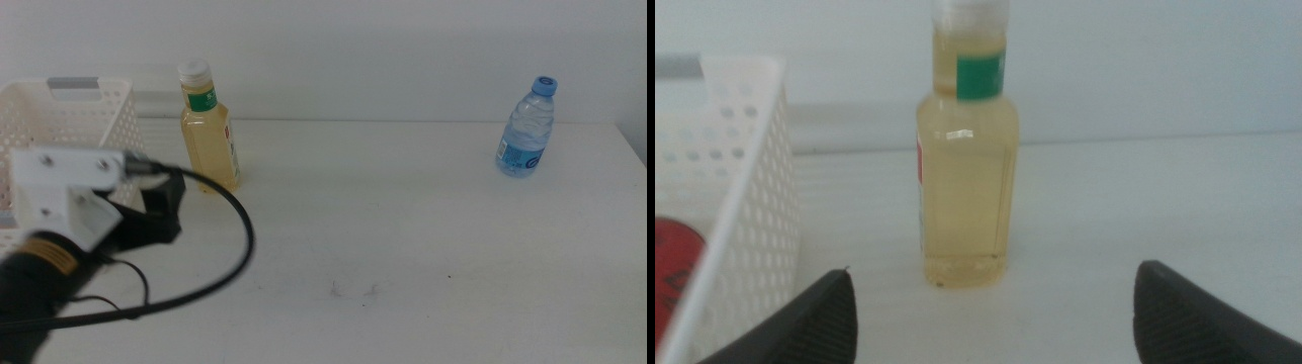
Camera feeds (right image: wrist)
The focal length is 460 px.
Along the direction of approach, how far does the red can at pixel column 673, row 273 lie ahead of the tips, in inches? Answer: The red can at pixel column 673, row 273: 4.5 in.
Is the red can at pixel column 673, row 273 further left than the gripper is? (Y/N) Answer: Y
